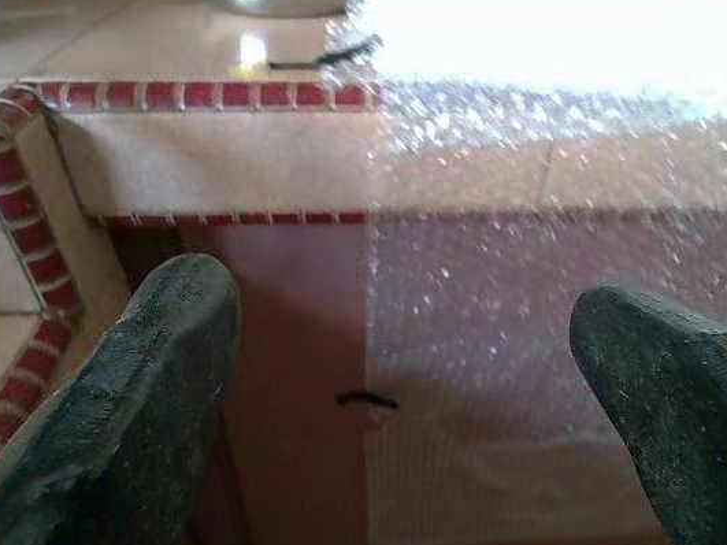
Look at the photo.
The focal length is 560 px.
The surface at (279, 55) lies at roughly 36.2 cm from the camera.
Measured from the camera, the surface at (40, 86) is 33.0 cm away.
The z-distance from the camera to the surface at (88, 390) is 6.4 cm.
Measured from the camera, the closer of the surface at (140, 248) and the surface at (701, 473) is the surface at (701, 473).
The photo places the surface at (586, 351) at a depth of 10.0 cm.
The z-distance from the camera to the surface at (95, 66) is 35.5 cm.
